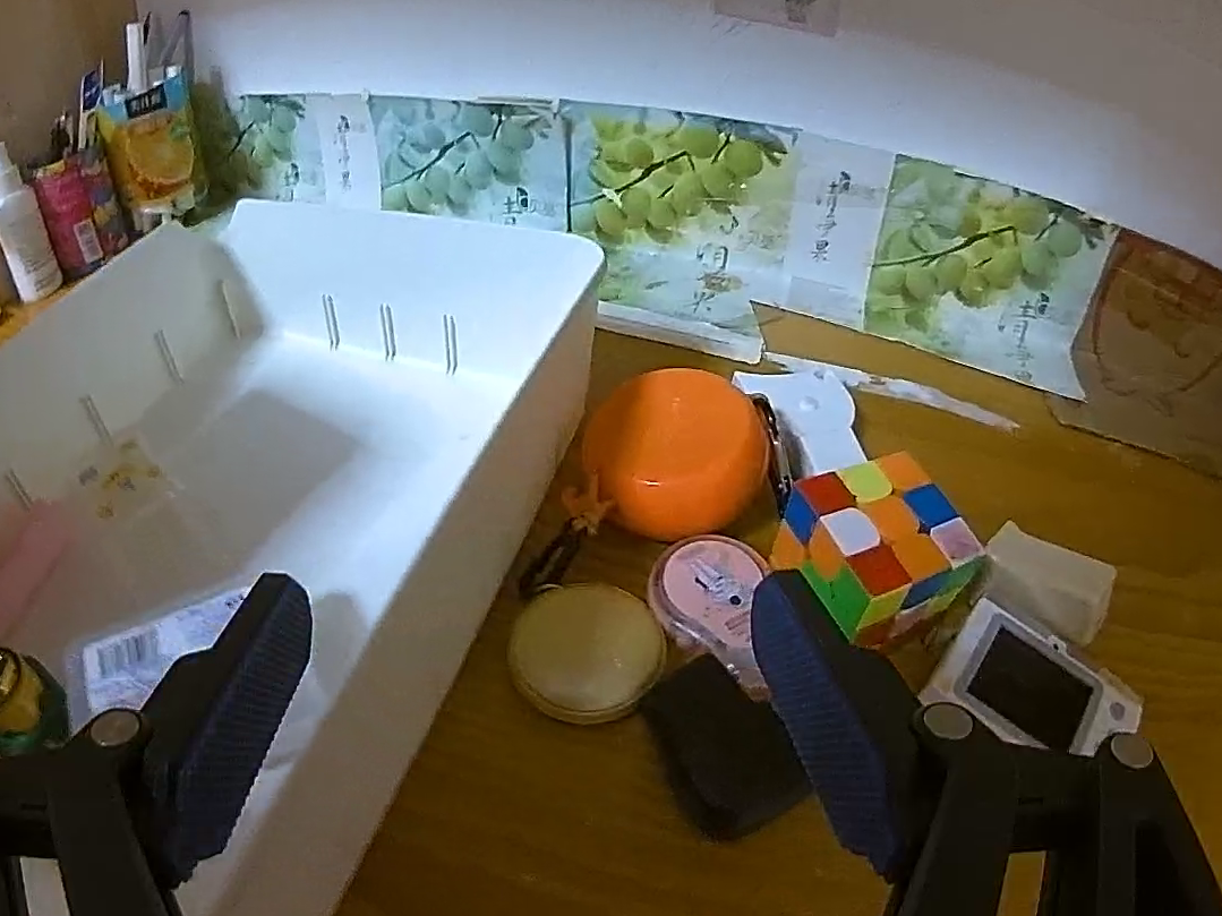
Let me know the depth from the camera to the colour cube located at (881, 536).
I'd say 21.4cm.
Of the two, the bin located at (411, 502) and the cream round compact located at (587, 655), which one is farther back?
Looks like the bin.
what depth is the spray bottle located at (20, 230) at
It's about 44.4cm away.
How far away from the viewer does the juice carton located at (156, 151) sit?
The depth is 50.4cm.
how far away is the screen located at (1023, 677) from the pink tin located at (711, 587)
Around 12.8cm, point to point.
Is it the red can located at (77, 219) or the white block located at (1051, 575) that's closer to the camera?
That would be the white block.
